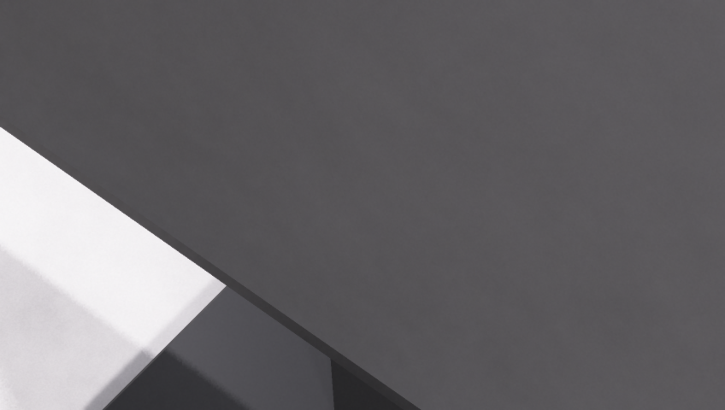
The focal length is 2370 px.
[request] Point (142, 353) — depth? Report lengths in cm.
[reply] 105.1
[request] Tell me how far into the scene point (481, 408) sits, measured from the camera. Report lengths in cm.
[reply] 88.5
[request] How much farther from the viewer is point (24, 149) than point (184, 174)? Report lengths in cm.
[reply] 19.4
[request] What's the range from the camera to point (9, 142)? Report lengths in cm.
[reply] 111.8
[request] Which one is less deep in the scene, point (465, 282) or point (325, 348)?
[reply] point (465, 282)
